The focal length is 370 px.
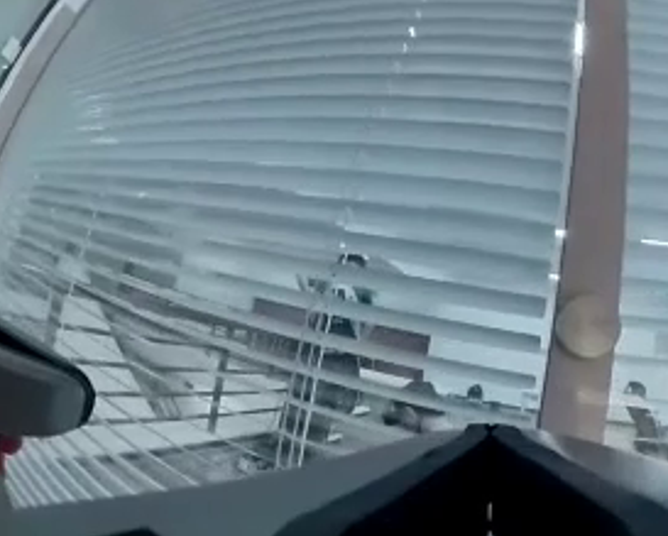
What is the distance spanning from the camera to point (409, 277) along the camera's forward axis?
8.83 inches

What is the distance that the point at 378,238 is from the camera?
24.4 centimetres

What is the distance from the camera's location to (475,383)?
18.6 centimetres

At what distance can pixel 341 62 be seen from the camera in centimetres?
30.8

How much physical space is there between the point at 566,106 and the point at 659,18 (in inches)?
4.70

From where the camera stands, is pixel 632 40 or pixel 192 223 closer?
pixel 632 40

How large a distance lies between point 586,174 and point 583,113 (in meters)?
0.046

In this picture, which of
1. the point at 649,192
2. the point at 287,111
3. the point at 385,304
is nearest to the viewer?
the point at 649,192

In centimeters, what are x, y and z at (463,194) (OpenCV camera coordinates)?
(7.8, -4.6, 21.8)

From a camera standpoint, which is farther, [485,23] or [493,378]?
[485,23]

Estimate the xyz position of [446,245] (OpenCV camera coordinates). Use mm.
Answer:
(66, -13, 216)

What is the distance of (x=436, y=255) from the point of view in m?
0.218

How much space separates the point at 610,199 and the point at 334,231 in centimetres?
18.0

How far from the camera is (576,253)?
0.533 feet

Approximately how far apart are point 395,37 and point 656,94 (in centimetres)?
22.0

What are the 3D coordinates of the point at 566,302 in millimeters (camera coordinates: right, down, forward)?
(115, 20, 161)

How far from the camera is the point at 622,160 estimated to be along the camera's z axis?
0.156 metres

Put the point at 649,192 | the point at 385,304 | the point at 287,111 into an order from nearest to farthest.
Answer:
the point at 649,192
the point at 385,304
the point at 287,111

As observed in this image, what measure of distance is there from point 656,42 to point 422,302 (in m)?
0.250

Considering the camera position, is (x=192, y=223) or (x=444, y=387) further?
(x=192, y=223)

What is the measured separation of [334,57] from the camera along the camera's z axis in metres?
0.314

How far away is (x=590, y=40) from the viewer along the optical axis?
184 millimetres

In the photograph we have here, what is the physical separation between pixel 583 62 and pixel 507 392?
221 mm
